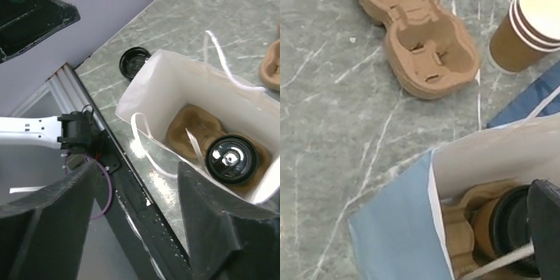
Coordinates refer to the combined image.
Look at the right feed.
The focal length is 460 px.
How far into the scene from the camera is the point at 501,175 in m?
0.483

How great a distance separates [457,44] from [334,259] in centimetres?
29.6

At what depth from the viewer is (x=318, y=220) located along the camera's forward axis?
506mm

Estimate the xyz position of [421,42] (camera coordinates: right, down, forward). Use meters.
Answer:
(0.001, -0.125, 0.597)

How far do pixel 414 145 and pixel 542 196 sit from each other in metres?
0.441

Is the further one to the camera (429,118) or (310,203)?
(429,118)

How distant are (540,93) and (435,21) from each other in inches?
7.54

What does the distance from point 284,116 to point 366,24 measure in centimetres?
17.2

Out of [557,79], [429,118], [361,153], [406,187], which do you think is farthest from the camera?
[557,79]

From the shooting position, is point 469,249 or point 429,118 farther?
point 429,118

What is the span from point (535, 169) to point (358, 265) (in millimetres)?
216

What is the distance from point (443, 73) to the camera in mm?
593

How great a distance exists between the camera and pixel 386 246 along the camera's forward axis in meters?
0.387

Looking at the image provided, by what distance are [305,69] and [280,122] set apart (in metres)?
0.076

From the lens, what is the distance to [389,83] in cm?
59.1

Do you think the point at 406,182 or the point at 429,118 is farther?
the point at 429,118

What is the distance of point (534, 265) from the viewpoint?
431 millimetres

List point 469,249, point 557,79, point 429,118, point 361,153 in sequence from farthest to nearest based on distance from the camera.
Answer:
point 557,79 → point 429,118 → point 361,153 → point 469,249

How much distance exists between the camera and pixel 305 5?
59.0 cm

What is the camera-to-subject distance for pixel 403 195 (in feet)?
1.067

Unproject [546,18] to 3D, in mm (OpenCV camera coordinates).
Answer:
(153, -147, 557)

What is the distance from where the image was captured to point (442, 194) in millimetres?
495

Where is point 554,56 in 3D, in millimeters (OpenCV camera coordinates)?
(204, -127, 701)
